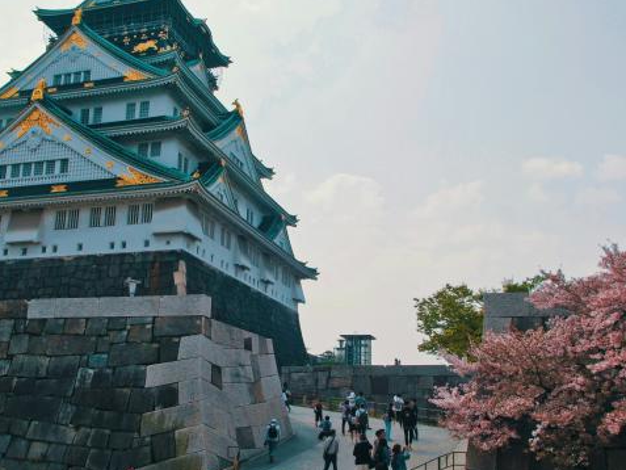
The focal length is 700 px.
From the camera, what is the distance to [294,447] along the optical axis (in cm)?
2148

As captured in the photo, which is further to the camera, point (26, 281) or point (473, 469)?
point (26, 281)

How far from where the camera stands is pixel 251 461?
60.7ft

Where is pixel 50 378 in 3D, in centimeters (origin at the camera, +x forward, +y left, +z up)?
(1888, 726, -397)

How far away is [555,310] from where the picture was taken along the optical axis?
15838 millimetres

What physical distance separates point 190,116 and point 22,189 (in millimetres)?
9042

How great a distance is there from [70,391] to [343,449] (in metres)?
8.20

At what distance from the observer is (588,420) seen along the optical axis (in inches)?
527

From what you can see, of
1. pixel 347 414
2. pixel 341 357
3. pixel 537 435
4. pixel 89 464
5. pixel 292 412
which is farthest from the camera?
pixel 341 357

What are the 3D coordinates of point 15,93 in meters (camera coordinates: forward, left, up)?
(39.39, 17.20, 8.15)

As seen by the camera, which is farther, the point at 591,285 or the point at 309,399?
the point at 309,399

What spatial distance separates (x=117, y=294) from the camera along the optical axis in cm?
2948

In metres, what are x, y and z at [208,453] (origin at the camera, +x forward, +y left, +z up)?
(16.42, 2.50, -5.18)

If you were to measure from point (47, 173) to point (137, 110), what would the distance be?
6.93 metres

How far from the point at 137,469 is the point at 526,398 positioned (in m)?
9.05

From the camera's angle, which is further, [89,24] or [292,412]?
[89,24]

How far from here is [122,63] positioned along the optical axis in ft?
126

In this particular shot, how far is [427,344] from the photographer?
4573 cm

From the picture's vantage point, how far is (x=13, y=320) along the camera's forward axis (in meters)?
20.3

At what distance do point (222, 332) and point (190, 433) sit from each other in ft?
12.1

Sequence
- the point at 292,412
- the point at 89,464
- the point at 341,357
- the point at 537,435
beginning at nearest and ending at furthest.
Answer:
1. the point at 537,435
2. the point at 89,464
3. the point at 292,412
4. the point at 341,357

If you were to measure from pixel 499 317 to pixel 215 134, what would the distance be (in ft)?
82.5

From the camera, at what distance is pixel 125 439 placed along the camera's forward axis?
56.0ft
